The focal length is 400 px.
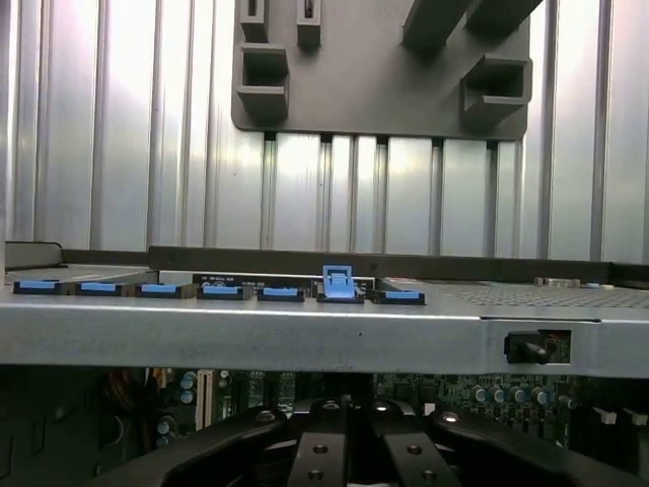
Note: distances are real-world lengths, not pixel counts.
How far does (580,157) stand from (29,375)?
1.153 feet

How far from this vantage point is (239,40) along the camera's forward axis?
0.277m

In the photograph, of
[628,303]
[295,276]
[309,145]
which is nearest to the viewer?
[628,303]

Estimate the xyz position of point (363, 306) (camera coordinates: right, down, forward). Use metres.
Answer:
(0.013, 0.019, 0.128)

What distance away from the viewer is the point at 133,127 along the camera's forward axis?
0.282 metres

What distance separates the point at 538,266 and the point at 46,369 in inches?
11.19

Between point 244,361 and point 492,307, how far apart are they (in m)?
0.084

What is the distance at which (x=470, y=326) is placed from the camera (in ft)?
0.374

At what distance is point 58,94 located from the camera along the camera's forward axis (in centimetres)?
28.0

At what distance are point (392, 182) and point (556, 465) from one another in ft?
0.747

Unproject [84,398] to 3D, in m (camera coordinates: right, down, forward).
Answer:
(-0.116, 0.073, 0.191)

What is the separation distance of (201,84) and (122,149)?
0.239ft

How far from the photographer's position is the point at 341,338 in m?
0.113

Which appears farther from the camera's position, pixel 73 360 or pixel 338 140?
pixel 338 140

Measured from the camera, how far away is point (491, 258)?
271 millimetres

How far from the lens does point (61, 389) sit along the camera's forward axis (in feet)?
0.567

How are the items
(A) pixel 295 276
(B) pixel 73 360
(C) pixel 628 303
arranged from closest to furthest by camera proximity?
(B) pixel 73 360 < (C) pixel 628 303 < (A) pixel 295 276

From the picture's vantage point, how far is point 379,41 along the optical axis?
28.1 cm

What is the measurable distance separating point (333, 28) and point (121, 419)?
0.282 meters

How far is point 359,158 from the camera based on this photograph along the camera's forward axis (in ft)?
0.941

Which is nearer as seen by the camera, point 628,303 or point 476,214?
point 628,303

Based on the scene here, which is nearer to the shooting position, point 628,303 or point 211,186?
point 628,303

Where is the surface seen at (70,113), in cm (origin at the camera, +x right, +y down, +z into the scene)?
(-18.0, -9.6, 28.1)
